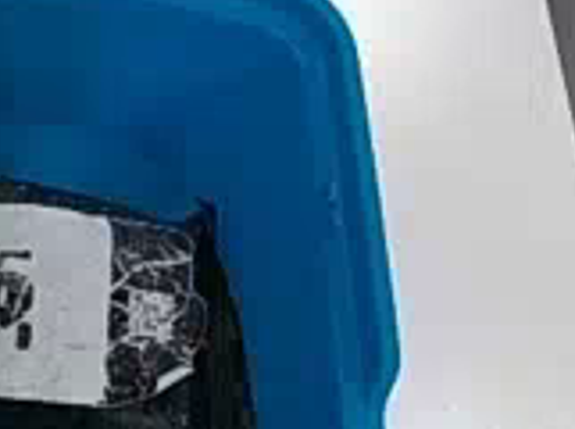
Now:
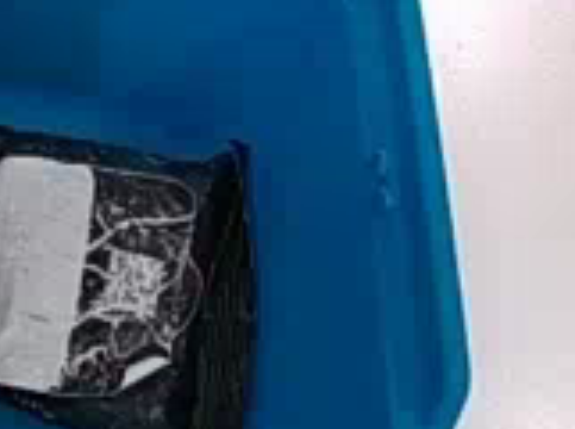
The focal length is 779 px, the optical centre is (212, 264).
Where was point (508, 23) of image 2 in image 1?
[417, 71]
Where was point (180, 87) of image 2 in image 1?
[154, 121]
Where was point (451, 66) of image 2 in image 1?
[371, 107]
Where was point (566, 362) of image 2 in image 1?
[461, 356]
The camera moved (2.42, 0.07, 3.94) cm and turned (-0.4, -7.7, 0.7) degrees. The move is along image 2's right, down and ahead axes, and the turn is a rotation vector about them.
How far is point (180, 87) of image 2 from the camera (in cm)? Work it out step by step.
In image 1: (154, 121)
Lens distortion: small
With the camera's turn undone = (154, 121) rotated by (0.4, 7.7, -0.7) degrees = (257, 116)
Disparity in x = 257 - 180 = 77 px
Pixels from centre = 257 - 212 = 45 px
Depth = (focal length · move right - pixels from centre · move ahead) / disparity = (779 · 2.42 - 45 · 3.94) / 77 = (1885.18 - 177.3) / 77 = 1707.88 / 77 = 22.2 cm
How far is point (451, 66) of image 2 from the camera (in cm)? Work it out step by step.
In image 1: (371, 107)
Lens distortion: small
With the camera's turn undone = (371, 107) rotated by (0.4, 7.7, -0.7) degrees = (482, 93)
Disparity in x = 482 - 451 = 31 px
Pixels from centre = 482 - 212 = 270 px
Depth = (focal length · move right - pixels from centre · move ahead) / disparity = (779 · 2.42 - 270 · 3.94) / 31 = (1885.18 - 1063.8) / 31 = 821.38 / 31 = 26.5 cm
